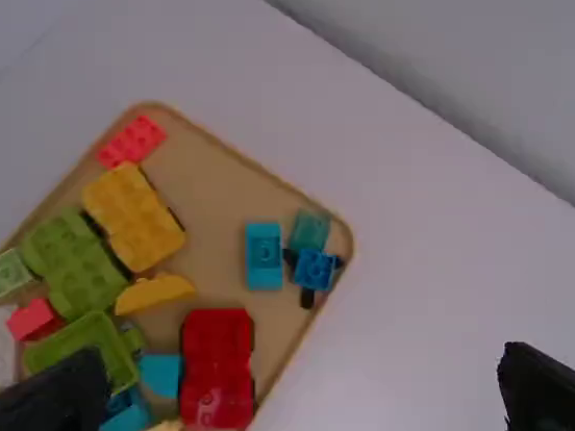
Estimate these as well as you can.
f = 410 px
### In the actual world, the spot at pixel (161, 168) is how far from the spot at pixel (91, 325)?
15.9 centimetres

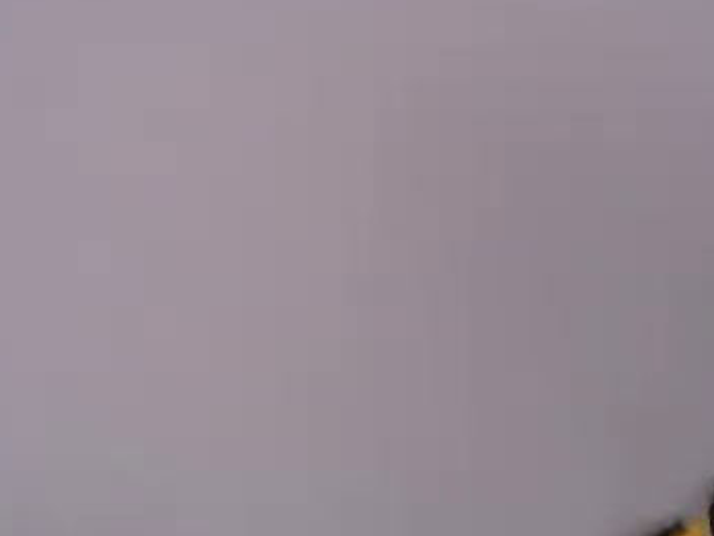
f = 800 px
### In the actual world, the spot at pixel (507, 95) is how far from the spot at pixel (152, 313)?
16.7 centimetres

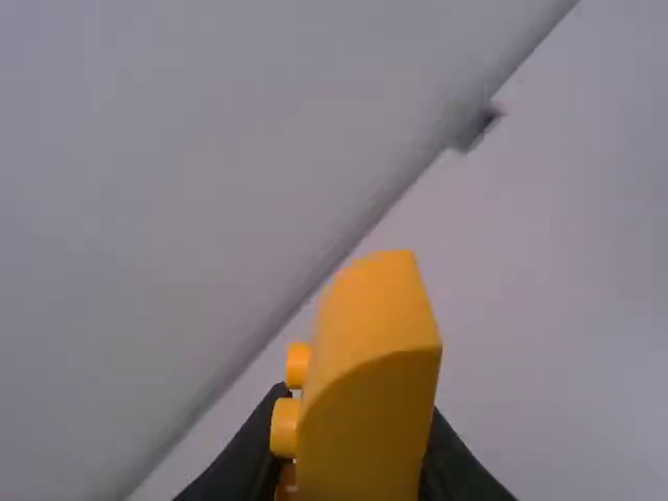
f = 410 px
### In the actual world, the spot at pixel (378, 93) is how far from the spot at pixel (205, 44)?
17.9 centimetres

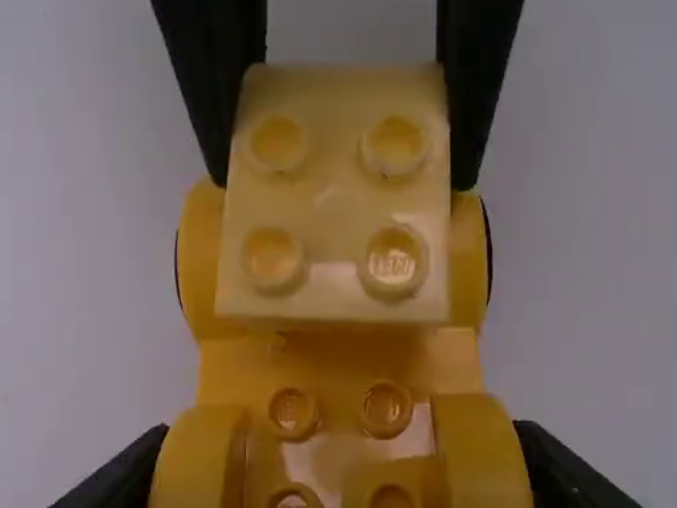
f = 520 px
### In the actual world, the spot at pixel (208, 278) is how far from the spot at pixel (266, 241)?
2.3 centimetres

